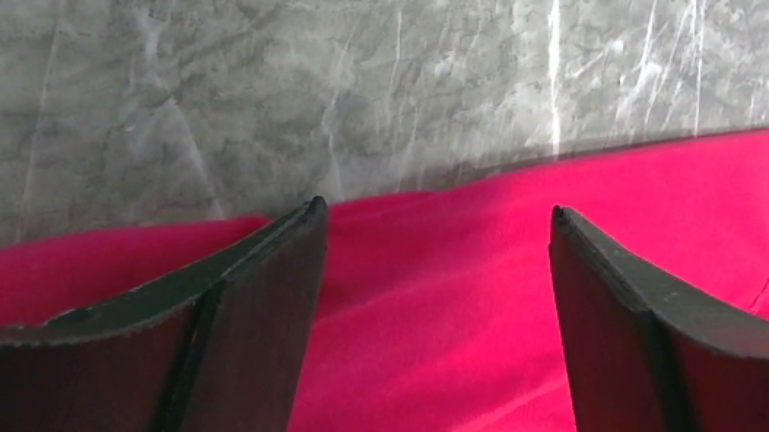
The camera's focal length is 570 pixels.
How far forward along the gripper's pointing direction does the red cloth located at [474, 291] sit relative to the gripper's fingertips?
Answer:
Something like 0.6 cm.
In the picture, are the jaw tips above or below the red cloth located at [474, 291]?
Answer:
In the picture, the jaw tips are above the red cloth located at [474, 291].
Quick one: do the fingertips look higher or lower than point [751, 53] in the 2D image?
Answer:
The fingertips are lower in the 2D image.
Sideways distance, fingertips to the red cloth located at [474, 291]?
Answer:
1.2 cm to the right or so.
